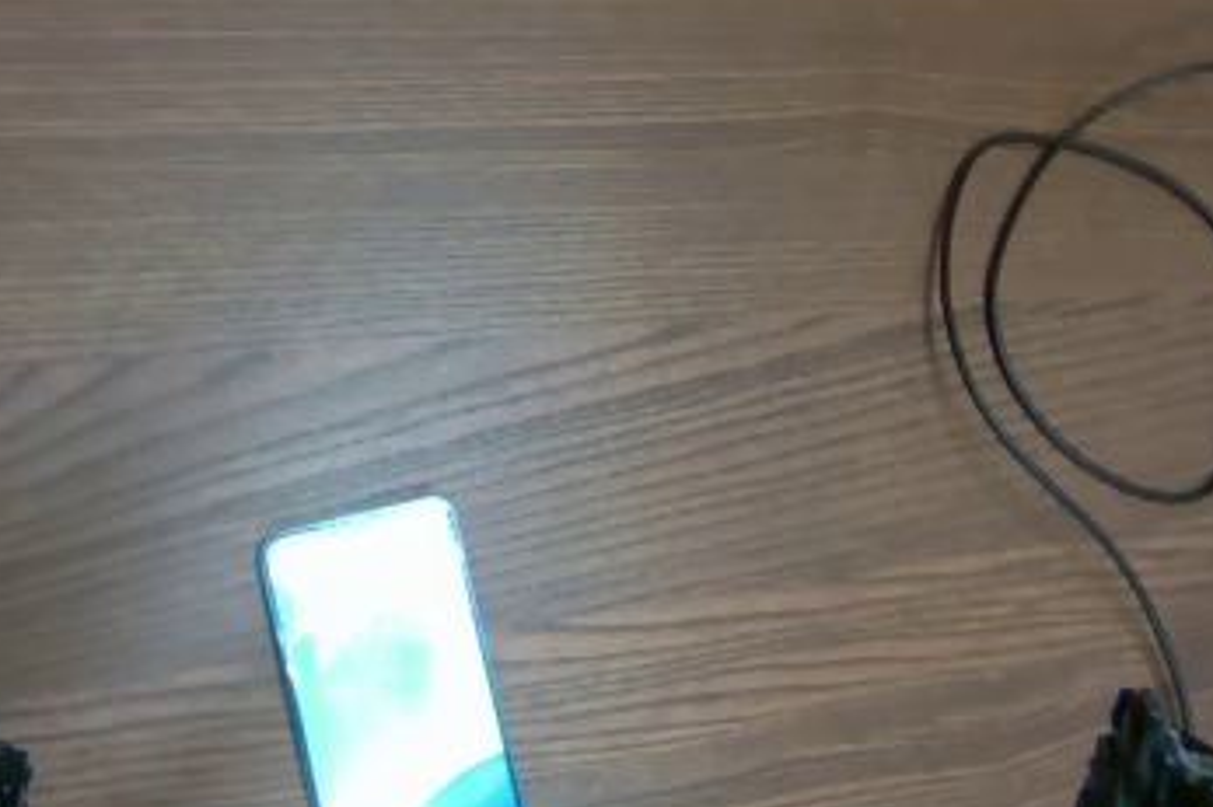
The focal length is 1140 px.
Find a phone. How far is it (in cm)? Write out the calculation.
Location: (368, 588)
Endpoints: (302, 751), (496, 707)
Apparent size = sqrt((496 - 302)**2 + (751 - 707)**2) = 199 px
Real size ~ 7.4 cm
Distance from the camera = focal length * real size / apparent size = 1140 * 7.4 / 199 = 42.4 cm
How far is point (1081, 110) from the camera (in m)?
0.609
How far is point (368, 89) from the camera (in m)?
0.486
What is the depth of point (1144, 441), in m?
0.574
